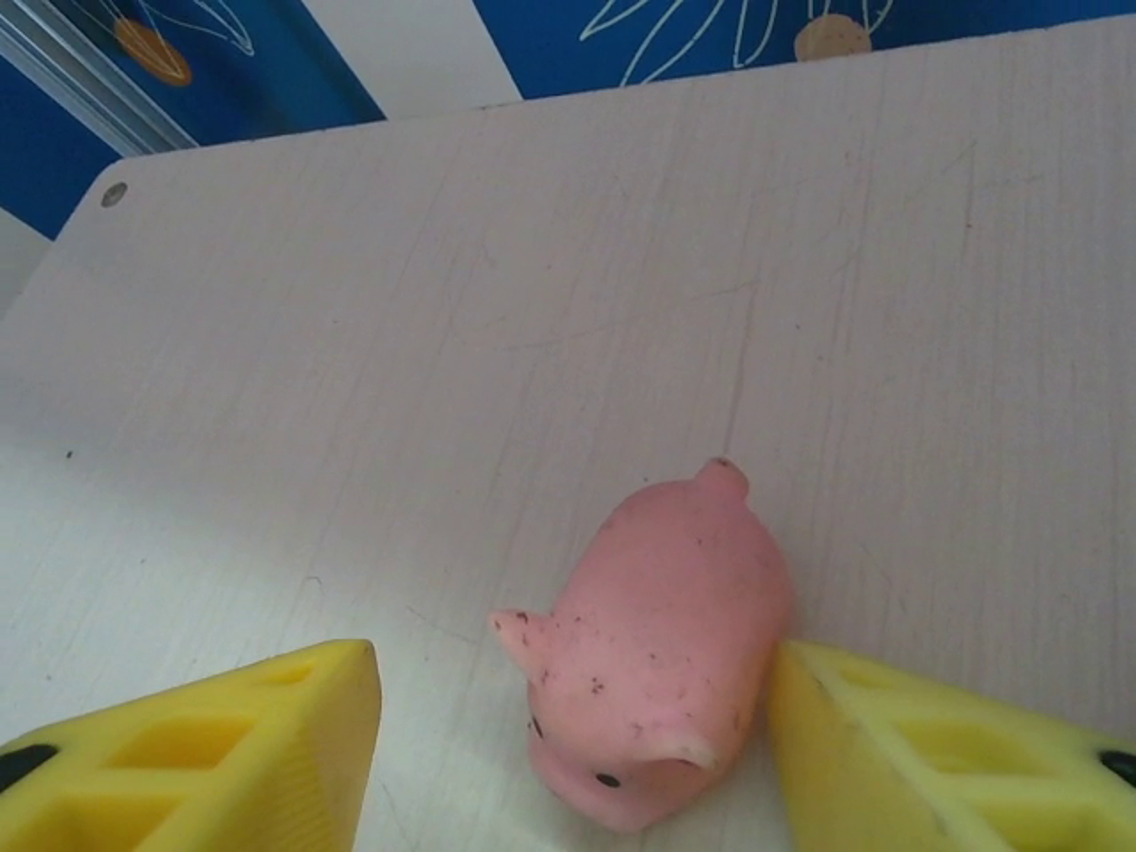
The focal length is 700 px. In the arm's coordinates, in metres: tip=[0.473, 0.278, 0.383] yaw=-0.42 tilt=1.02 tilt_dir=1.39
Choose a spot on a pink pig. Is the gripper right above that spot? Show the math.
Pink pig: pixel (645, 664)
Where the gripper would land: (574, 675)
Offset right in the image ≈ 0.013 m
Offset up in the image ≈ -0.002 m
Image right, in the arm's axes = (cos(yaw), sin(yaw)) = (cos(-0.42), sin(-0.42)) = (0.913, -0.408)
Image up, in the arm's axes = (-sin(yaw), cos(yaw)) = (0.408, 0.913)
Move = offset right · image right + offset up · image up = 0.013 · (0.913, -0.408) + (-0.002) · (0.408, 0.913) = (0.011, -0.007) m
Goal = tip + move = (0.473, 0.278) + (0.011, -0.007) = (0.484, 0.271) m
Distance to move = √(0.011² + (-0.007)²) = 0.013 m
Lined up (within 0.02 m)? 0.013 < 0.02, so yes
